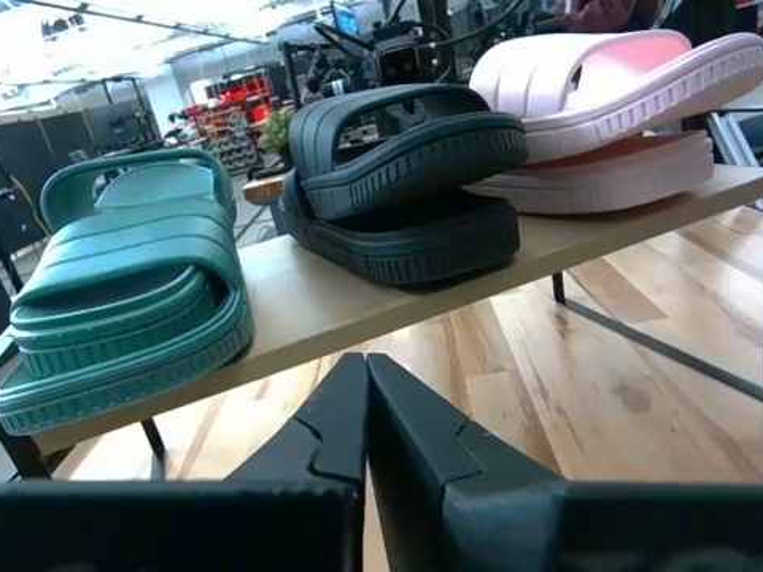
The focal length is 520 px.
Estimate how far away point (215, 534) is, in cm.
3.4
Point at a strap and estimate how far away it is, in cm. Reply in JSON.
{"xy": [522, 77], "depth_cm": 26.7}
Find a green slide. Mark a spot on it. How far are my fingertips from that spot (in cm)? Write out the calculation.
Where the fingertips would meet: pixel (373, 380), depth ≈ 11.0 cm
Green slide: pixel (129, 307), depth ≈ 21.2 cm
Forward = object depth − fingertip depth = 21.2 − 11.0 = 10.2 cm
Right of the fingertips ≈ -9.1 cm
Down from the fingertips ≈ -1.2 cm
Total distance = √(forward² + right² + down²) = √(10.2² + (-9.1)² + (-1.2)²) = 13.7 cm
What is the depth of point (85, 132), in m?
4.70
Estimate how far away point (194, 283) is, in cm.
22.3
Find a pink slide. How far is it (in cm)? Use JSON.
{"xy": [652, 81], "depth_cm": 20.6}
